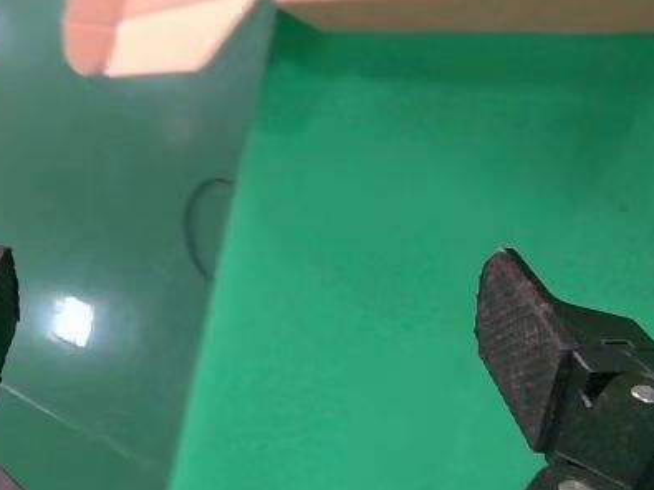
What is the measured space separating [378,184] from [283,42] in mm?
106

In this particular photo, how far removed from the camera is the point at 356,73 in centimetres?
39.3

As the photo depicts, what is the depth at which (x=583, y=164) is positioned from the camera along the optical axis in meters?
0.337

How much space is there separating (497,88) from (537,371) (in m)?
0.244

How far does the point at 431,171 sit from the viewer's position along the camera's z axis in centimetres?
37.0

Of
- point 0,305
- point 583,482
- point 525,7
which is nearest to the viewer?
point 583,482

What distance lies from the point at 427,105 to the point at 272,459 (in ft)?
0.677

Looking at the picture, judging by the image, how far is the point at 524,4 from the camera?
1.066 ft

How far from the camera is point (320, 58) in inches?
15.91

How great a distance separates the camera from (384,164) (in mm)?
382

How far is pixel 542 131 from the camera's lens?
34.6cm

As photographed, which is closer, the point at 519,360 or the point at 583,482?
the point at 583,482

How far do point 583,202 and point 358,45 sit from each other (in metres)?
0.141

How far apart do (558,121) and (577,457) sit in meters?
0.268

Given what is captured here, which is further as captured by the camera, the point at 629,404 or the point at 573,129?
the point at 573,129

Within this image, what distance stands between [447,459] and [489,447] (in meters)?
0.021

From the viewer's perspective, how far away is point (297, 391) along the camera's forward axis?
0.397 metres

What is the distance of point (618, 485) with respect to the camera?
0.094m

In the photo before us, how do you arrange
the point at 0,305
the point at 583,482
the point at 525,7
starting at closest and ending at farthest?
the point at 583,482
the point at 0,305
the point at 525,7

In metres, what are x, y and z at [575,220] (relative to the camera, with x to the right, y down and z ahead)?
(0.106, -0.011, 0.337)

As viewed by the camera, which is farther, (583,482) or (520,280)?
(520,280)

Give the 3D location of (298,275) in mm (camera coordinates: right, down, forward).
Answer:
(-17, 17, 401)

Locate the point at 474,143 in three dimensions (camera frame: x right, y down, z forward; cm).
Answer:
(6.8, -4.9, 36.0)
